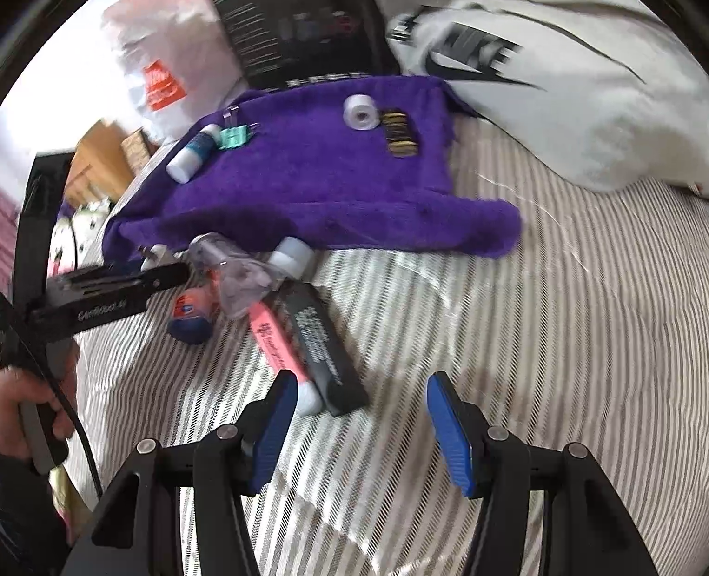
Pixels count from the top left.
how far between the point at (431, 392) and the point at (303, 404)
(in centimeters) 6 centimeters
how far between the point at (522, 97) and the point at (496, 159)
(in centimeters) 6 centimeters
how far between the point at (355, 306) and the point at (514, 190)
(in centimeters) 15 centimeters
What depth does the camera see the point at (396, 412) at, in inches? 5 inches
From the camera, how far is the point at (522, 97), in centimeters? 16 centimeters
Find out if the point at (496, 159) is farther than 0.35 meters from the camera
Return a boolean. false
